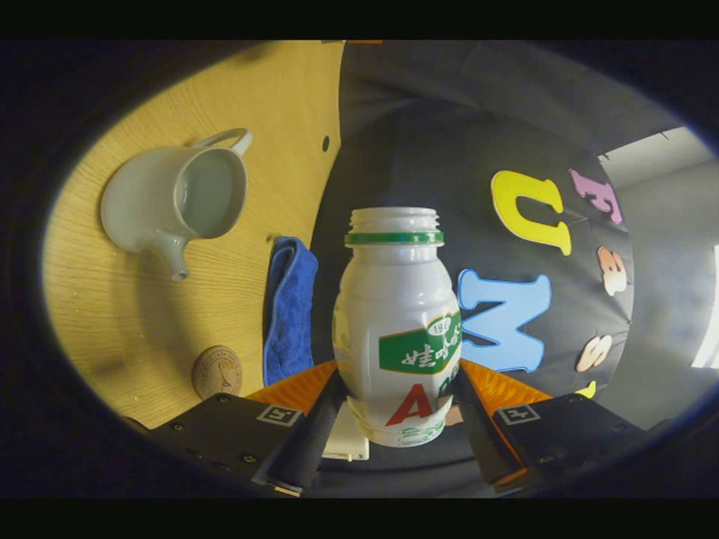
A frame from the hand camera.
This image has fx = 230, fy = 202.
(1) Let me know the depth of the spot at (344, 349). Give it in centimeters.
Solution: 9.9 centimeters
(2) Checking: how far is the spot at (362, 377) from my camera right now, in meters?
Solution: 0.093 meters
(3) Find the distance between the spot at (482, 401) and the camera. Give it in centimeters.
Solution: 7.3 centimeters
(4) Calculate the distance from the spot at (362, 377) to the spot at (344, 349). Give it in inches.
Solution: 0.7 inches
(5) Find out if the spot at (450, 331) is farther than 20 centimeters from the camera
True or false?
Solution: False
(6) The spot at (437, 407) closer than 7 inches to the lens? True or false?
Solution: True
